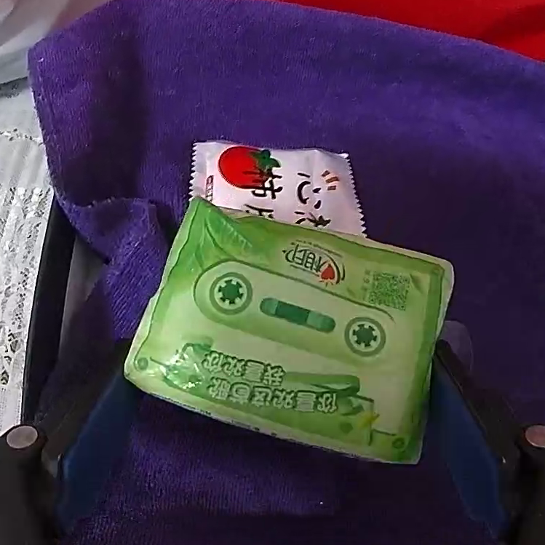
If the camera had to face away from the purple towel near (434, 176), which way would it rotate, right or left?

left

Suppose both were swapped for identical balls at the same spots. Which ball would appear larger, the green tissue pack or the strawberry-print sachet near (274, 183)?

the green tissue pack

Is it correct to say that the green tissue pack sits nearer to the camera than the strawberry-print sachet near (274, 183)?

yes

